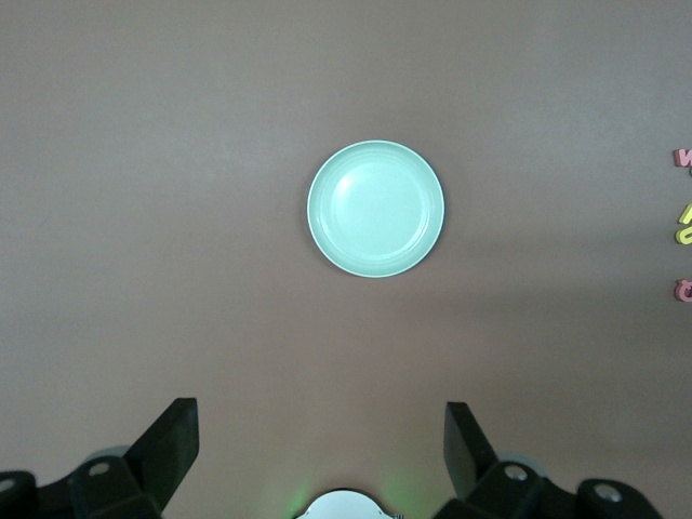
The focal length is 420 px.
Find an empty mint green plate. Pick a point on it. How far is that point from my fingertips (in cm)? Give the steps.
Where the fingertips would meet: pixel (323, 422), depth ≈ 16.4 cm
Empty mint green plate: pixel (375, 209), depth ≈ 63.2 cm
Ahead = object depth - fingertip depth = 63.2 - 16.4 = 46.8 cm
Right of the fingertips ≈ 5.0 cm
Down from the fingertips ≈ -14.5 cm
Total distance = sqrt(ahead^2 + right^2 + down^2) = sqrt(46.8^2 + 5.0^2 + (-14.5)^2) = 49.2 cm
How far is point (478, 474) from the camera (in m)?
0.114
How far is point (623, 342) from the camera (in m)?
0.665
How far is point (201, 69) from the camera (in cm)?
60.5
